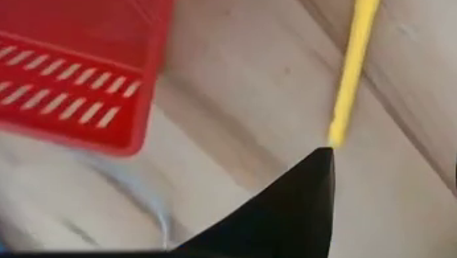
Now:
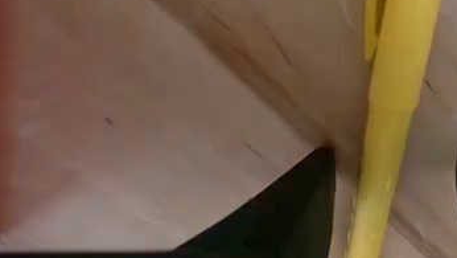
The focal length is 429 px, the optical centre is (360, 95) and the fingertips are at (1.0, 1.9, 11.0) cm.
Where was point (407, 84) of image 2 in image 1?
[373, 0]
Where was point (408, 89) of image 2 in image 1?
[374, 3]
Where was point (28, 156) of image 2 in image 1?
[187, 29]
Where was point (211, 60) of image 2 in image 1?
out of view
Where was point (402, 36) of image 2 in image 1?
out of view
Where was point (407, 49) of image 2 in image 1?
out of view
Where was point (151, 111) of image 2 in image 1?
[250, 9]
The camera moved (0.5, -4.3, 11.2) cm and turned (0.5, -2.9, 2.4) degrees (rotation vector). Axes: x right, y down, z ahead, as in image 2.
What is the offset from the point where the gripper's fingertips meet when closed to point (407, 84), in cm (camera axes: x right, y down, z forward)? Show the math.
Match in image 1: (373, 0)
Lens distortion: small
With the camera's turn undone = (373, 0) rotated by (-0.5, 2.9, -2.4) degrees = (391, 3)
Disparity in y = 3 - 84 = -81 px
Pixels from centre = 3 - 95 = -92 px
Depth = (focal length * move down - pixels from centre * move ahead) / disparity = (429 * (-4.3) - (-92) * 11.2) / (-81) = (-1844.7 - (-1030.4)) / (-81) = -814.3 / (-81) = 10.1 cm
Right of the camera = (x - centre x) * depth / focal length = (407 - 360) * 10.1 / 429 = 1.1 cm
Down from the camera = (y - centre y) * depth / focal length = (84 - 95) * 10.1 / 429 = -0.3 cm
From the fingertips = (right, down, depth) - fingertips = (1.1, -0.3, 10.1) - (1.0, 1.9, 11.0) = (0.1, -2.2, -0.9) cm
Between the fingers? no
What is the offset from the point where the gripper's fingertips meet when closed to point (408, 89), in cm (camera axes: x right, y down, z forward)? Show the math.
Match in image 1: (374, 3)
Lens distortion: small
With the camera's turn undone = (374, 3) rotated by (-0.5, 2.9, -2.4) degrees = (392, 6)
Disparity in y = 6 - 89 = -83 px
Pixels from centre = 6 - 95 = -89 px
Depth = (focal length * move down - pixels from centre * move ahead) / disparity = (429 * (-4.3) - (-89) * 11.2) / (-83) = (-1844.7 - (-996.8)) / (-83) = -847.9 / (-83) = 10.2 cm
Right of the camera = (x - centre x) * depth / focal length = (408 - 360) * 10.2 / 429 = 1.1 cm
Down from the camera = (y - centre y) * depth / focal length = (89 - 95) * 10.2 / 429 = -0.1 cm
From the fingertips = (right, down, depth) - fingertips = (1.1, -0.1, 10.2) - (1.0, 1.9, 11.0) = (0.1, -2.0, -0.8) cm
Between the fingers? no
